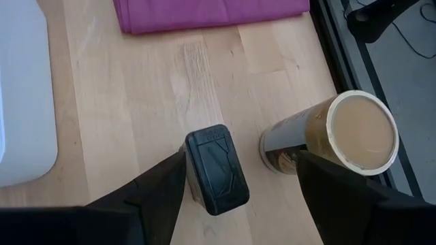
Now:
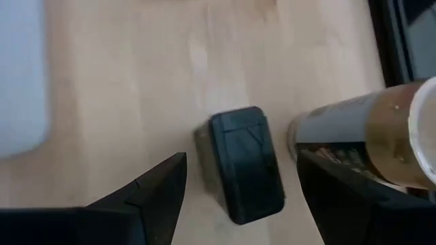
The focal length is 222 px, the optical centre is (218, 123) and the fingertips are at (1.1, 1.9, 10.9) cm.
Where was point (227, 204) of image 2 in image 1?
[204, 202]
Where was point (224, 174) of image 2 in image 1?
[201, 178]
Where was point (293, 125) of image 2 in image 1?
[263, 138]
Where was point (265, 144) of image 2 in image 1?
[230, 152]
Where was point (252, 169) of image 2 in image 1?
[221, 172]
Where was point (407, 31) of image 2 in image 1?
[348, 55]
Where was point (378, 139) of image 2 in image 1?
[312, 141]
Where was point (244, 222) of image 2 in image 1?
[218, 213]
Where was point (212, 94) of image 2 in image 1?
[193, 116]
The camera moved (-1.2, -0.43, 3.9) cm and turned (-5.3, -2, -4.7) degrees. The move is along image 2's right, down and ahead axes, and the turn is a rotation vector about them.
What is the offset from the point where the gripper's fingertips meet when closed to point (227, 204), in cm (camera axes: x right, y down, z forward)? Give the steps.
Same point in image 1: (204, 202)
Lens distortion: small
Without the rotation = (204, 202) rotated by (5.3, 2, 4.7) degrees = (207, 178)
Disparity in y = 178 - 204 = -26 px
Pixels from centre = 178 - 123 = 55 px
Depth = (focal length · move down - pixels from centre · move ahead) / disparity = (222 · (-0.43) - 55 · 3.9) / (-26) = (-95.46 - 214.5) / (-26) = -309.96 / (-26) = 11.9 cm
Right of the camera = (x - centre x) · depth / focal length = (227 - 218) · 11.9 / 222 = 0.5 cm
Down from the camera = (y - centre y) · depth / focal length = (204 - 123) · 11.9 / 222 = 4.3 cm
From the fingertips = (right, down, depth) - fingertips = (0.5, 4.3, 11.9) - (1.1, 1.9, 10.9) = (-0.6, 2.4, 1.0) cm
Between the fingers? no
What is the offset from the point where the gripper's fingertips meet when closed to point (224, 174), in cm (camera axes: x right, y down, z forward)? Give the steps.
Same point in image 1: (201, 178)
Lens distortion: small
Without the rotation = (201, 178) rotated by (5.3, 2, 4.7) degrees = (205, 155)
Disparity in x = 205 - 224 = -19 px
Pixels from centre = 205 - 218 = -13 px
Depth = (focal length · move right - pixels from centre · move ahead) / disparity = (222 · (-1.2) - (-13) · 3.9) / (-19) = (-266.4 - (-50.7)) / (-19) = -215.7 / (-19) = 11.4 cm
Right of the camera = (x - centre x) · depth / focal length = (224 - 218) · 11.4 / 222 = 0.3 cm
Down from the camera = (y - centre y) · depth / focal length = (174 - 123) · 11.4 / 222 = 2.6 cm
From the fingertips = (right, down, depth) - fingertips = (0.3, 2.6, 11.4) - (1.1, 1.9, 10.9) = (-0.8, 0.7, 0.5) cm
Between the fingers? yes
